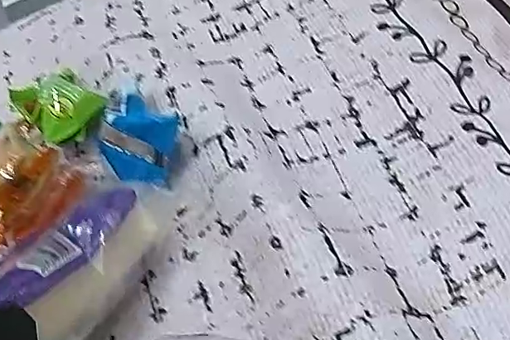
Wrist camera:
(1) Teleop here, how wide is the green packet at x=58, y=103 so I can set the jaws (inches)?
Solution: 1.3 inches
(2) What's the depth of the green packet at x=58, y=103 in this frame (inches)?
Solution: 12.2 inches
